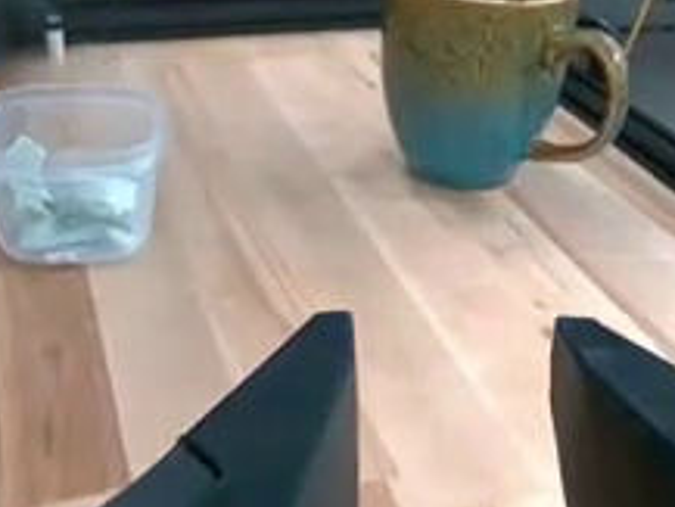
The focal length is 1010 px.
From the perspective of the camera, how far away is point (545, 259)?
48.6 cm

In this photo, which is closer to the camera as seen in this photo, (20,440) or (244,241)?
(20,440)

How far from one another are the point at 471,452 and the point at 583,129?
0.31m

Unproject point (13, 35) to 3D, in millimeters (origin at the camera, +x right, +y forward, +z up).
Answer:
(-221, 691, 150)

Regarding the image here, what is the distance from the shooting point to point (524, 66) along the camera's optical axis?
48.9 cm

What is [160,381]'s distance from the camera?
1.289 ft

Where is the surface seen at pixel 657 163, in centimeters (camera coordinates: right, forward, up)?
(18.7, 58.1, 5.3)

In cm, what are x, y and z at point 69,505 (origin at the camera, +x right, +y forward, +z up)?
(-8.6, 33.6, -8.1)

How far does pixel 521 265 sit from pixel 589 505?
1.286 feet

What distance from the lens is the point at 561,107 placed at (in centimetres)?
65.6

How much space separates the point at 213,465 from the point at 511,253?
0.43 metres

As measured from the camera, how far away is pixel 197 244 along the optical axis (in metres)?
0.48

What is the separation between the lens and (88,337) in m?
0.41

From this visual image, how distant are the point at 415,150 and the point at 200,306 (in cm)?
15.9

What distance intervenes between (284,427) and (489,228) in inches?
17.33

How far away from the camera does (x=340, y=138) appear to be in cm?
59.8

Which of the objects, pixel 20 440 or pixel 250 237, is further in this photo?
pixel 250 237

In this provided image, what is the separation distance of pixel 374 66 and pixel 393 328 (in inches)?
12.45

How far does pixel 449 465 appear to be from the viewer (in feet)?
1.19

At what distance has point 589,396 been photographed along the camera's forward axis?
0.297ft
